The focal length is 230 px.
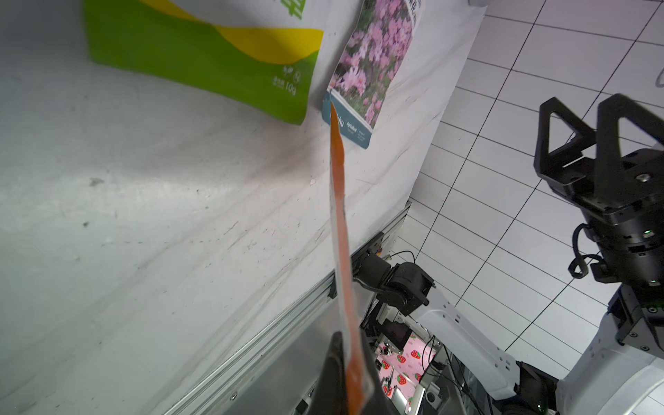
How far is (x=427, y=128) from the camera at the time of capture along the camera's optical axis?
0.545 metres

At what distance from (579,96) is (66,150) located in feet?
2.347

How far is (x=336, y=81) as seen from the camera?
0.602 ft

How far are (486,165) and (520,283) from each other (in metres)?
0.317

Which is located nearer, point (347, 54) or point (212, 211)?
point (212, 211)

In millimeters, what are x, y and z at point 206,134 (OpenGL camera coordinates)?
(-72, 37, -126)

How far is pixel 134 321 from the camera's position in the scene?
0.143m

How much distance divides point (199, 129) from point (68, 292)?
93mm

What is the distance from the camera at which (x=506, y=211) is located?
23.33 inches

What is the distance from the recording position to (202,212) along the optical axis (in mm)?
147

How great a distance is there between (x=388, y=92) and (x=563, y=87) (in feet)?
1.479

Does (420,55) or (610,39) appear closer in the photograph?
(420,55)

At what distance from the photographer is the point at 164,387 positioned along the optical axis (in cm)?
19.5

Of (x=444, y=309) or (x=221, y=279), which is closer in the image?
(x=221, y=279)

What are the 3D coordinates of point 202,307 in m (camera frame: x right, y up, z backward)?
(-0.111, -0.077, -0.189)

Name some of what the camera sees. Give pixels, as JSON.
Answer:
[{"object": "seed bag", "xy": [339, 201]}]

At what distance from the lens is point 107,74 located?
8.6 cm

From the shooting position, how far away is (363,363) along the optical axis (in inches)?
2.87
